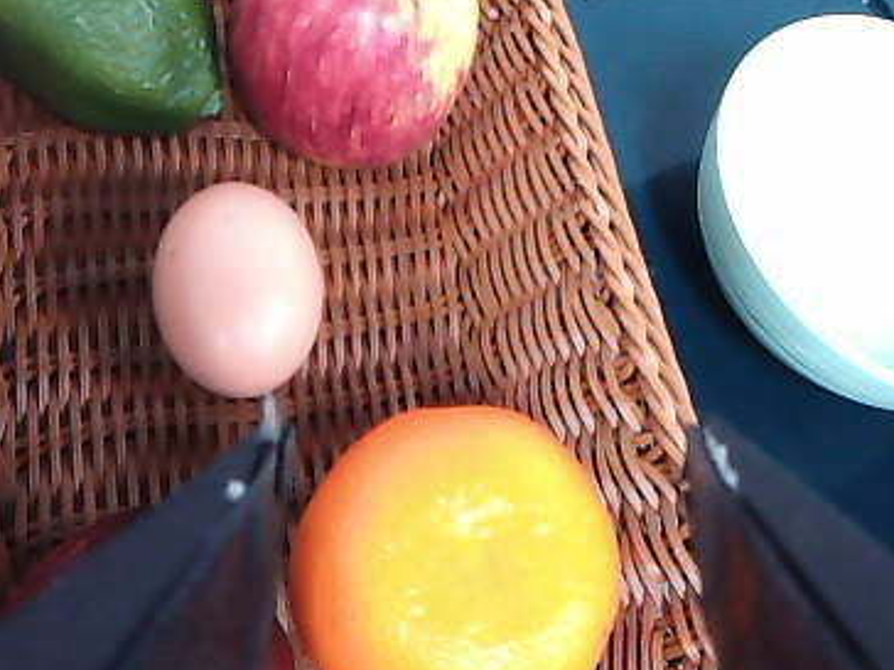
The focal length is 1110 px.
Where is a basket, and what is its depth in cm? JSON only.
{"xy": [3, 398], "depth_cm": 28.7}
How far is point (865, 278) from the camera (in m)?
0.405
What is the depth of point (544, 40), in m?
0.337
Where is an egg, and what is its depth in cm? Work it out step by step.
Position in the image: (237, 268)
Endpoints: (238, 182), (238, 396)
Size in the image = 396 - 182 = 214 px
Real size ≈ 5.7 cm
Depth = focal length × real size / size in the image = 1110 × 5.7 / 214 = 29.6 cm
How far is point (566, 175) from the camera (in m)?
0.322
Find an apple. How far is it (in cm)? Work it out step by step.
Position in the image: (357, 3)
Endpoints: (231, 9), (469, 59)
Size in the image = √((469 - 231)² + (59 - 9)²) = 243 px
Real size ≈ 6.8 cm
Depth = focal length × real size / size in the image = 1110 × 6.8 / 243 = 31.1 cm
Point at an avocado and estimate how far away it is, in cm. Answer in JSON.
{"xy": [72, 6], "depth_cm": 29.3}
